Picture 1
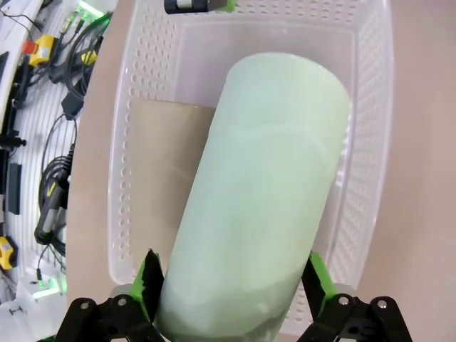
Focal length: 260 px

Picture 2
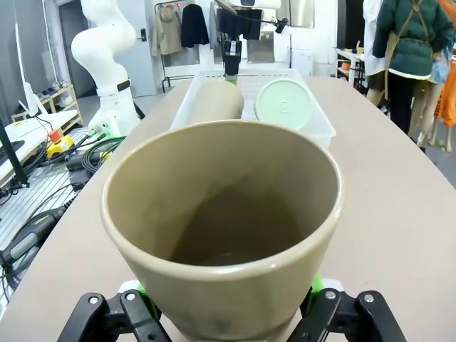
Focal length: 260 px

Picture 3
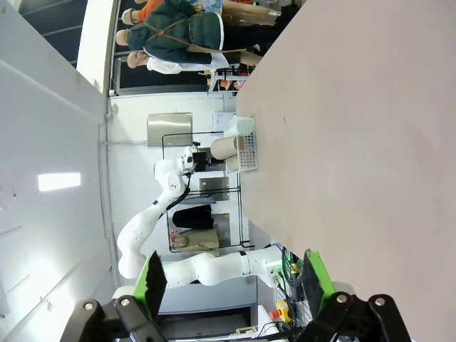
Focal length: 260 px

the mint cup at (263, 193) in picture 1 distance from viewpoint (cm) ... 11
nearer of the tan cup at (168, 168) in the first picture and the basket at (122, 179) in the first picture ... tan cup
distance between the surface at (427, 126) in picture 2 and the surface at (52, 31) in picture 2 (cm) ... 435
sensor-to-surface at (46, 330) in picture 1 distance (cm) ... 44
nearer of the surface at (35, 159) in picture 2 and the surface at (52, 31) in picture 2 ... surface at (35, 159) in picture 2
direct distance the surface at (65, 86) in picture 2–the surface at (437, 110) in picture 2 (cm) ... 427
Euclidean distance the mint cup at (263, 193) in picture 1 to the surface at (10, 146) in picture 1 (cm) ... 62
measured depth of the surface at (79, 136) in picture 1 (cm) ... 32
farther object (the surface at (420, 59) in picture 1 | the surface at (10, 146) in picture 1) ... surface at (10, 146) in picture 1
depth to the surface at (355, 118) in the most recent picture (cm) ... 37
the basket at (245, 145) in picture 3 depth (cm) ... 91
